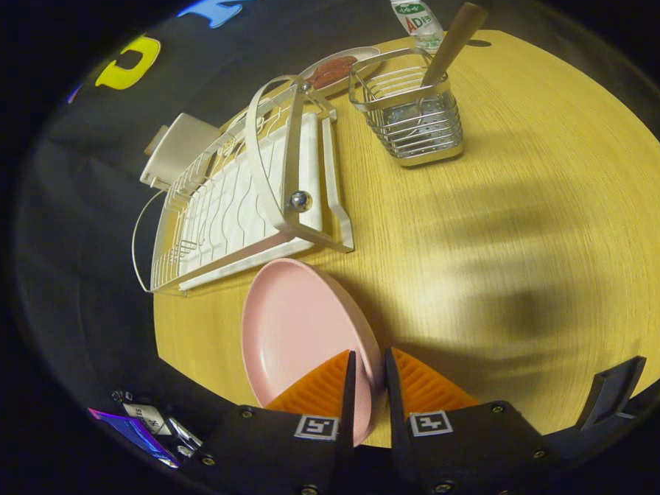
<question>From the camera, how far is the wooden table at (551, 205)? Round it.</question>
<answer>12 cm</answer>
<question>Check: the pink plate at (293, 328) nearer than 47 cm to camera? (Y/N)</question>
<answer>Y</answer>
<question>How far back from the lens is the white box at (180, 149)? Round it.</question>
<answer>44 cm</answer>
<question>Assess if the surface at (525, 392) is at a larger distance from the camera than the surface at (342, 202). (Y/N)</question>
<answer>N</answer>
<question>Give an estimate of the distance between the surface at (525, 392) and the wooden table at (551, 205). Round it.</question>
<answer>16 cm</answer>
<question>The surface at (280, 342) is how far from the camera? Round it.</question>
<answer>22 cm</answer>
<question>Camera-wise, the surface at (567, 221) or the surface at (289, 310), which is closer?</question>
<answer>the surface at (567, 221)</answer>
